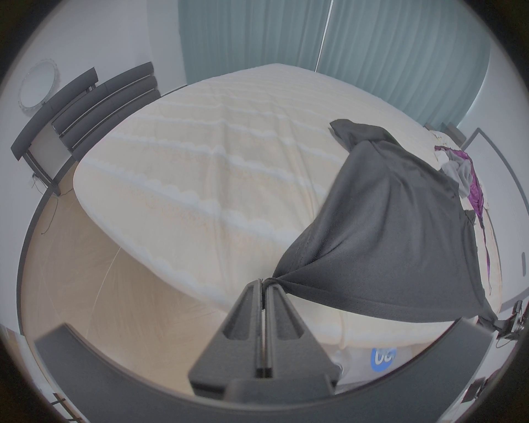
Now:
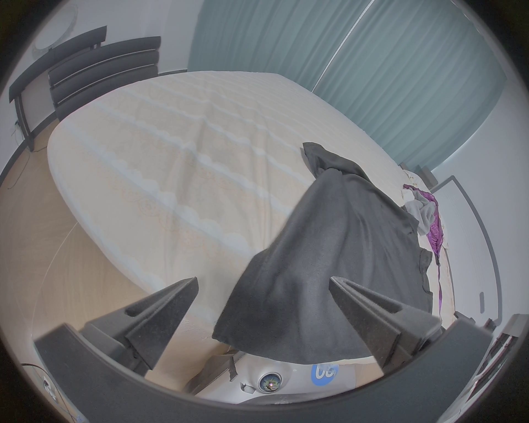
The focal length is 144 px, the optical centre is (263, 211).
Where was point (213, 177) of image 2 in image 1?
[250, 176]
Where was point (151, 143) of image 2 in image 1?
[178, 156]
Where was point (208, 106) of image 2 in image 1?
[223, 109]
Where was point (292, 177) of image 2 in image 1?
[328, 159]
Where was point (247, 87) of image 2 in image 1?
[253, 83]
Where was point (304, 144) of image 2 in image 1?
[331, 123]
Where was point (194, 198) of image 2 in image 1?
[237, 200]
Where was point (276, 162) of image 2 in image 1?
[307, 148]
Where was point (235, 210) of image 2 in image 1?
[281, 204]
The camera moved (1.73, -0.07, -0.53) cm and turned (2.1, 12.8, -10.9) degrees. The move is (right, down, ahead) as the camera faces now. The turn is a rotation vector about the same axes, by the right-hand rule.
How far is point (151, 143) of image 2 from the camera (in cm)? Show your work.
In image 1: (178, 156)
Lens distortion: too large to triangulate
Depth by eye ≈ 15.5 cm
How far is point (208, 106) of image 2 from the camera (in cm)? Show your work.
In image 1: (223, 109)
Lens distortion: too large to triangulate
Depth by eye ≈ 25.3 cm
